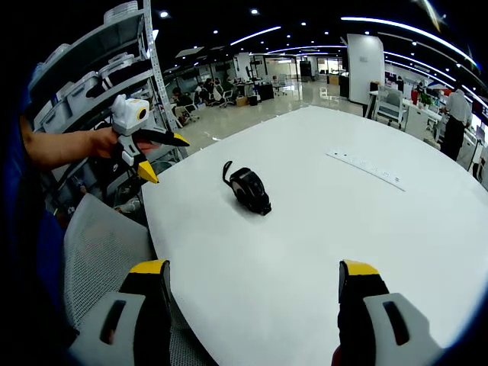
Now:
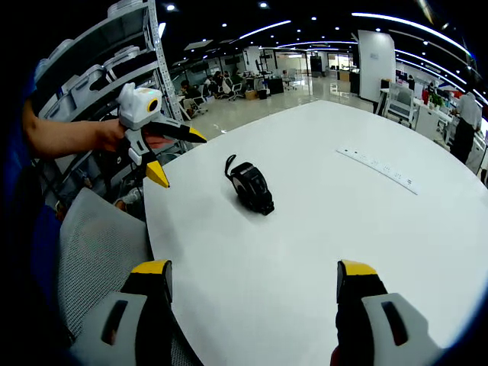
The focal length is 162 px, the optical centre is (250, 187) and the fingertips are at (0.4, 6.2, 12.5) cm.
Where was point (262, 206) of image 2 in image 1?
[261, 207]
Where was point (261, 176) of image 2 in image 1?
[259, 179]
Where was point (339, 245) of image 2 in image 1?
[336, 245]
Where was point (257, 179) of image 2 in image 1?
[255, 182]
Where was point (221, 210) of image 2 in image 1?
[220, 212]
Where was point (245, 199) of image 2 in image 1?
[245, 201]
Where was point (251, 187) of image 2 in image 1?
[250, 190]
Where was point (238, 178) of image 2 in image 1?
[237, 182]
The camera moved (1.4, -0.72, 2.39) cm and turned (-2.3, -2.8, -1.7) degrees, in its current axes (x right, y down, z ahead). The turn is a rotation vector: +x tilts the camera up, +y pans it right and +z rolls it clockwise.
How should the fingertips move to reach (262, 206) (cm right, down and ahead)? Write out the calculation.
In image 1: (261, 207)
Lens distortion: small
With the camera's turn undone = (261, 207) rotated by (2.3, 2.8, 1.7) degrees = (268, 201)
Shift in x = 268 - 262 = 6 px, too small to triangulate
Depth by eye ≈ 31.7 cm
Right of the camera = (x - centre x) · depth / focal length = (262 - 250) · 31.7 / 162 = 2.3 cm
Down from the camera = (y - centre y) · depth / focal length = (206 - 187) · 31.7 / 162 = 3.7 cm
Offset = (right, down, depth) - fingertips = (2.3, 3.7, 31.7) - (0.4, 6.2, 12.5) = (1.9, -2.5, 19.2) cm
If I closed now, would that point be between the fingertips? no
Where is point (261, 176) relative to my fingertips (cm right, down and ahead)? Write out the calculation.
In image 1: (259, 179)
Lens distortion: small
With the camera's turn undone = (259, 179) rotated by (2.3, 2.8, 1.7) degrees = (267, 173)
Shift in x = 267 - 261 = 6 px, too small to triangulate
Depth by eye ≈ 30.7 cm
Right of the camera = (x - centre x) · depth / focal length = (261 - 250) · 30.7 / 162 = 2.1 cm
Down from the camera = (y - centre y) · depth / focal length = (176 - 187) · 30.7 / 162 = -2.1 cm
Offset = (right, down, depth) - fingertips = (2.1, -2.1, 30.7) - (0.4, 6.2, 12.5) = (1.7, -8.3, 18.2) cm
If I closed now, would that point be between the fingertips? no
